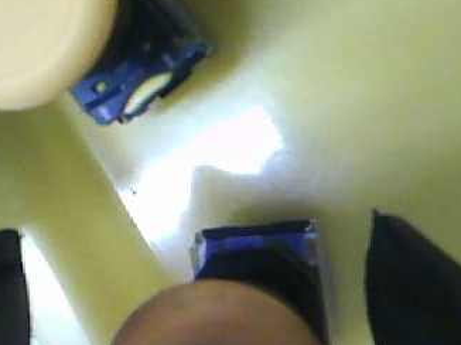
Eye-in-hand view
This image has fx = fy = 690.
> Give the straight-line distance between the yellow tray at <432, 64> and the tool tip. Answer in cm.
8.7 centimetres
